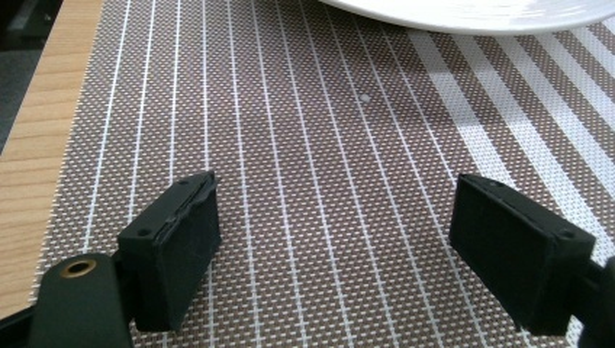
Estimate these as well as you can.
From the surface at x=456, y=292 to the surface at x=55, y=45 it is 0.196 meters.
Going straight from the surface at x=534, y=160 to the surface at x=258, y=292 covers 0.116 meters.
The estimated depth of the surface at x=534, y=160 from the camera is 0.123 meters.
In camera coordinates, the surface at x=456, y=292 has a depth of 0.097 meters.
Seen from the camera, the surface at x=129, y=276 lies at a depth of 0.061 meters.
